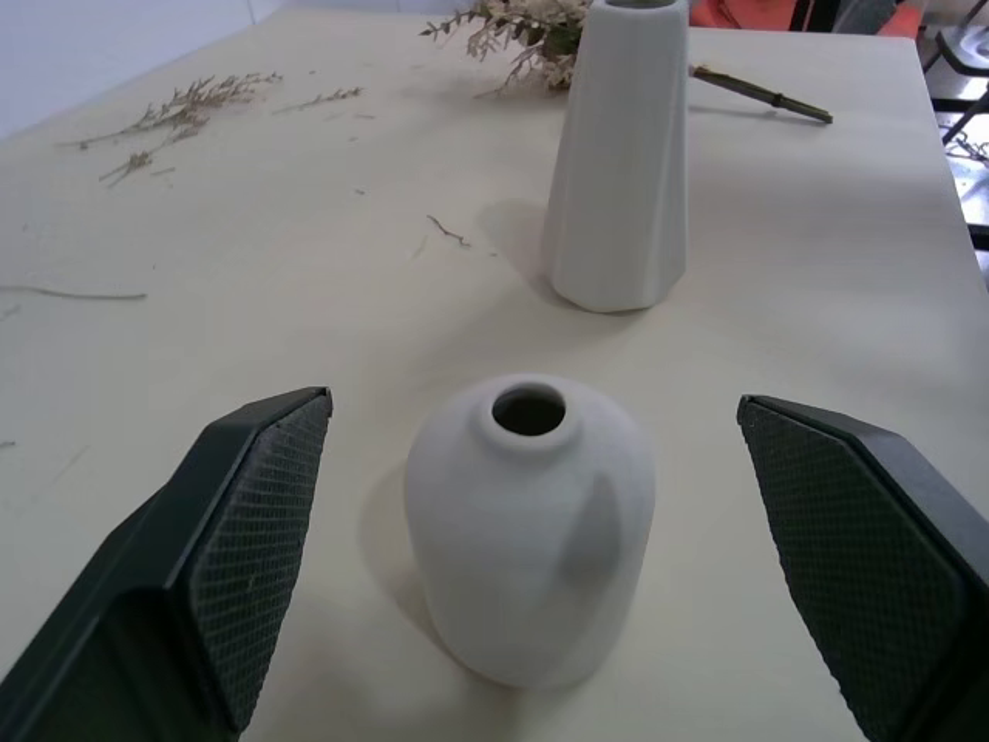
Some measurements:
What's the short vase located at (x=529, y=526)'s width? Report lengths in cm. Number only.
6.0
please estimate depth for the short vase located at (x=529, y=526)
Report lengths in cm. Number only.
13.4
